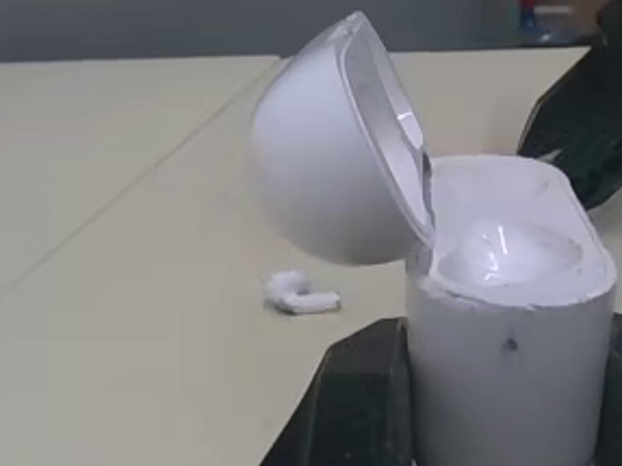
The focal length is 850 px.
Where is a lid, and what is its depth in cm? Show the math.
Pixel: (339, 159)
Opposite edges: (294, 56), (384, 261)
Size in pixels = sqrt((384 - 294)^2 + (261 - 56)^2) = 224 px
True size ≈ 2.2 cm
Depth = focal length * true size / size in pixels = 850 * 2.2 / 224 = 8.3 cm
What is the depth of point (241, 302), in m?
0.328
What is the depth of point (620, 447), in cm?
7.9
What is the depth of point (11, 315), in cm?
33.9
